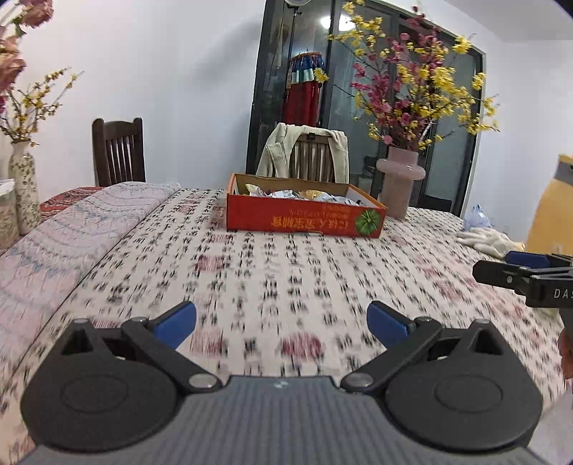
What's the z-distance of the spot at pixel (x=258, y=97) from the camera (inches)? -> I'd say 72.2 inches.
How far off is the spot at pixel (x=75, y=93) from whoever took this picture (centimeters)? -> 55.6 centimeters, roughly.
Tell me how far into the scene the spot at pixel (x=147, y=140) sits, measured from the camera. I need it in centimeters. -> Somewhere near 128.9 centimeters.
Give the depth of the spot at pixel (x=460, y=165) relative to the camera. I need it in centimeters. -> About 231.5 centimeters.
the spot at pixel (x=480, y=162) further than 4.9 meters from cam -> No
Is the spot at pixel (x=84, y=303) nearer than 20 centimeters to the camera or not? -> No
